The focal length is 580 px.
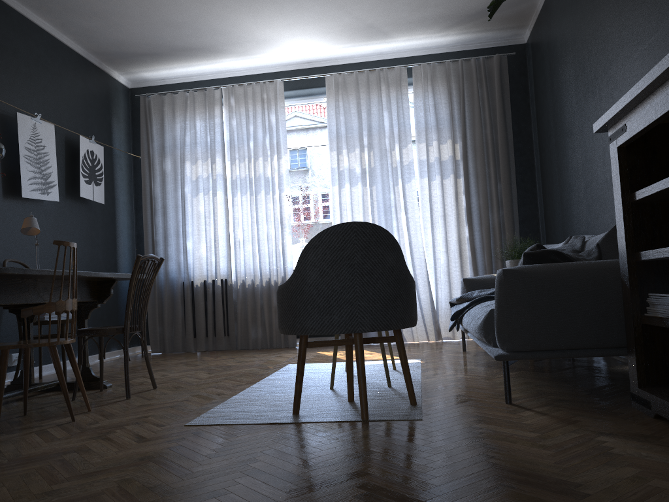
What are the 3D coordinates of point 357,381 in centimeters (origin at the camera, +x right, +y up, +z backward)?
(13, -71, -339)

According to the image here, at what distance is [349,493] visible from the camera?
59.4 inches

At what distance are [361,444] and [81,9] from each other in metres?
4.49

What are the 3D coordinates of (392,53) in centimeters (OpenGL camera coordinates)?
(61, 216, -606)

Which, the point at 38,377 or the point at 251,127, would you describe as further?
the point at 251,127

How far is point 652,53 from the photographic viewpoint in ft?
9.58

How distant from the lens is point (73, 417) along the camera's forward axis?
2690 millimetres

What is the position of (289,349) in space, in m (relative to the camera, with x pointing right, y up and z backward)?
(-0.45, -0.88, -5.73)

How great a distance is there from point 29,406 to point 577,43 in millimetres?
4262

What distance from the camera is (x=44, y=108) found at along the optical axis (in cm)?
494

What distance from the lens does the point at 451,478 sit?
5.21 feet

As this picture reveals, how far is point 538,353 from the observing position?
247 centimetres

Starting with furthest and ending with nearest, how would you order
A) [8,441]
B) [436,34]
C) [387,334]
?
1. [436,34]
2. [387,334]
3. [8,441]

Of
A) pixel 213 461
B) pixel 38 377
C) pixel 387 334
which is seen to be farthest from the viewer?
pixel 38 377

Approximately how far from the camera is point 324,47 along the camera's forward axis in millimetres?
5833

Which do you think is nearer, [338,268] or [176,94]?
[338,268]

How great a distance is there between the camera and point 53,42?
5135mm

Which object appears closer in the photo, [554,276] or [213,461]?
[213,461]

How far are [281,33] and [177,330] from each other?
315 centimetres

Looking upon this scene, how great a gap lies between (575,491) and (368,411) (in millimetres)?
1044

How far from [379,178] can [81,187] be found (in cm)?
282

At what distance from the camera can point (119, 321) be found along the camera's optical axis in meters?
5.96

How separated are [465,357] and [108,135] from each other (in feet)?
13.8
